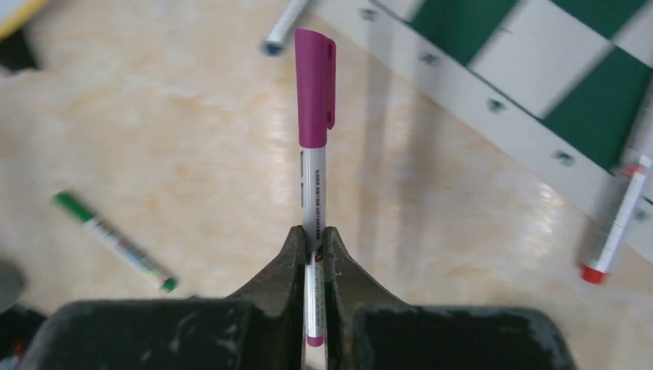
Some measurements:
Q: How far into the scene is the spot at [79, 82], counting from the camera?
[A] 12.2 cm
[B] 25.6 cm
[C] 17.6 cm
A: [B]
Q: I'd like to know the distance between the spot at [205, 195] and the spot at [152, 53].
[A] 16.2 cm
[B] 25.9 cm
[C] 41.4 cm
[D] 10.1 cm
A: [D]
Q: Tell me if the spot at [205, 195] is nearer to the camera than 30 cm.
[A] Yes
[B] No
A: [A]
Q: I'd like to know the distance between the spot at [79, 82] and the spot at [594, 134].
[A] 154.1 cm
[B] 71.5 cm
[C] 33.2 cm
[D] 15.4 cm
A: [C]
